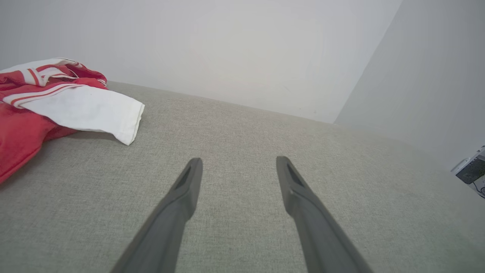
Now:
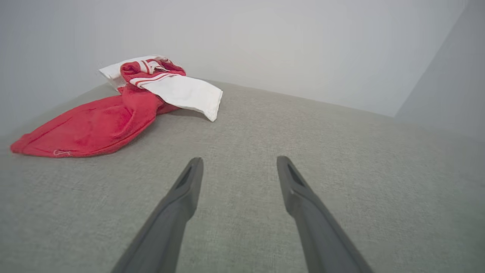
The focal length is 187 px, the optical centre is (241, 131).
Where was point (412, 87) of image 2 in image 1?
[348, 93]
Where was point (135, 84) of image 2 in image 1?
[11, 103]
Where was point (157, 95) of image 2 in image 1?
[45, 117]
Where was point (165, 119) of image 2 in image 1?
[61, 145]
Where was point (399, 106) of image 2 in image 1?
[337, 110]
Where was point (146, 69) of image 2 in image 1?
[34, 80]
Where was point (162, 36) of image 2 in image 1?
[83, 31]
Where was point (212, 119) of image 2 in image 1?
[127, 142]
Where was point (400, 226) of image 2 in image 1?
hidden
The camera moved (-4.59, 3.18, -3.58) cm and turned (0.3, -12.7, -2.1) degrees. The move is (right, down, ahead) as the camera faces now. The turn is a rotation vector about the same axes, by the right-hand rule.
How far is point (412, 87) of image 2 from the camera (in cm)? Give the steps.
Same point in image 1: (348, 93)
Lens distortion: too large to triangulate
Depth ≈ 64.5 cm
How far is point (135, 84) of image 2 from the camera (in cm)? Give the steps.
Same point in image 1: (11, 103)
Lens distortion: too large to triangulate
Depth ≈ 27.5 cm
